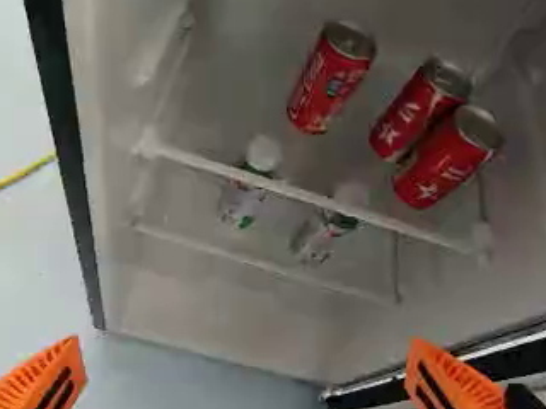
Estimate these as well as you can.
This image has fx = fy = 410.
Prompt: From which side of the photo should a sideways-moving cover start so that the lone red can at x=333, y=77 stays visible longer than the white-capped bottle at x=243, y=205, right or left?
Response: left

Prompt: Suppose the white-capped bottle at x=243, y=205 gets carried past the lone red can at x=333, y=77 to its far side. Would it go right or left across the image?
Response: right

